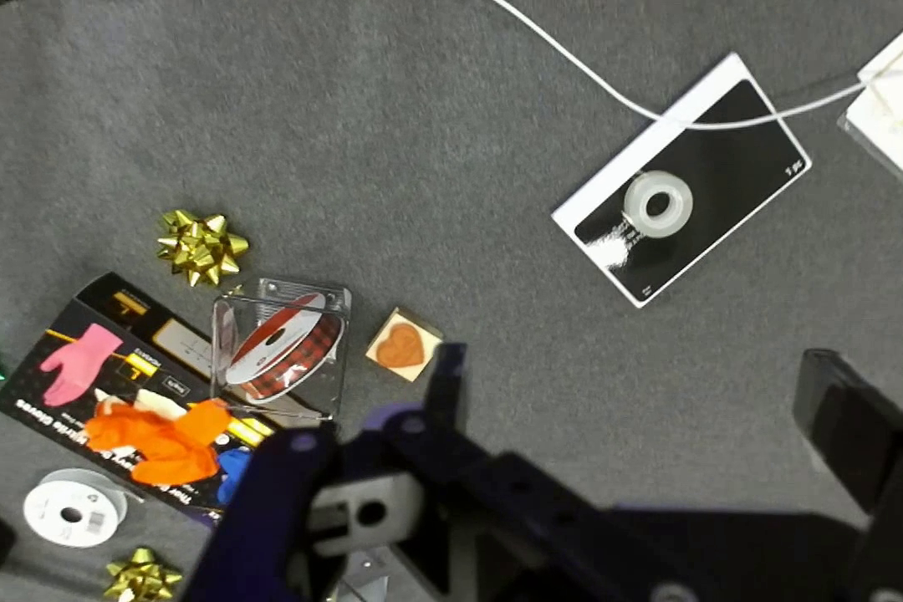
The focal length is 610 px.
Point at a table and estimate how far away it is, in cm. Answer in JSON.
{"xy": [461, 183], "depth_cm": 51.7}
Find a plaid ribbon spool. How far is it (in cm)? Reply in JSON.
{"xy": [293, 355], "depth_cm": 45.9}
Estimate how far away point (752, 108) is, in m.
0.503
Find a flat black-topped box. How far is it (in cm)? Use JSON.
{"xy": [711, 168], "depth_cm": 51.7}
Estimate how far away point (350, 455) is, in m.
0.113
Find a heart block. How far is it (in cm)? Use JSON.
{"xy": [403, 345], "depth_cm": 54.6}
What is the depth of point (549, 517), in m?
0.085
